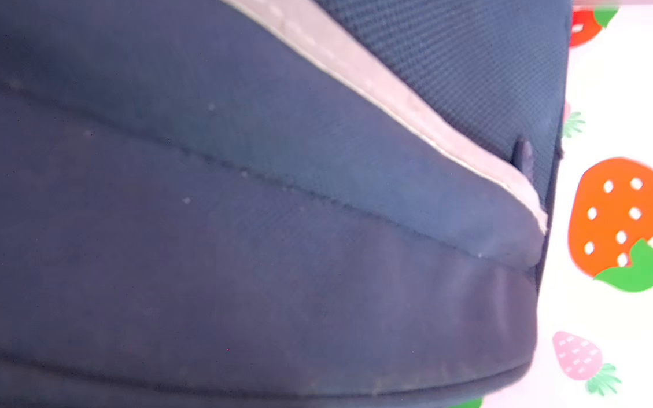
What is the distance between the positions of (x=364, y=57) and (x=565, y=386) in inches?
28.26

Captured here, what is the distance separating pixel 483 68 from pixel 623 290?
0.657m

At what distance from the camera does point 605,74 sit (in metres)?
0.675

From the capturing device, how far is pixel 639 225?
617 millimetres

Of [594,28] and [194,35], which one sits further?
[594,28]

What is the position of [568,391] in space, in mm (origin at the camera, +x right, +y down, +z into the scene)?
(357, 259, 626)

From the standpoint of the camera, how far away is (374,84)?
6.9cm

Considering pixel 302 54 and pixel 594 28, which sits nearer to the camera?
pixel 302 54

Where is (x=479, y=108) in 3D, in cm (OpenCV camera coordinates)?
(4.1, -2.4, 10.8)

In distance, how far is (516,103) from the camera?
0.415 feet

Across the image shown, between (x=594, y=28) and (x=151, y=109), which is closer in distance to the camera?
(x=151, y=109)

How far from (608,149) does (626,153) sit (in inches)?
0.89

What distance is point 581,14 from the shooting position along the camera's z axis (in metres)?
0.709

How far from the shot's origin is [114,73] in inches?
1.75

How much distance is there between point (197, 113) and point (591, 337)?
2.391 ft

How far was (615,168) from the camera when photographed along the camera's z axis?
645 millimetres

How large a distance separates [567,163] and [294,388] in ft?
2.403

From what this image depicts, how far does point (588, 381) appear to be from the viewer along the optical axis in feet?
2.025

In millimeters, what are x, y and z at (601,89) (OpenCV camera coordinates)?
(449, -177, 675)

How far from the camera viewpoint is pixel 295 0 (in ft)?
0.179
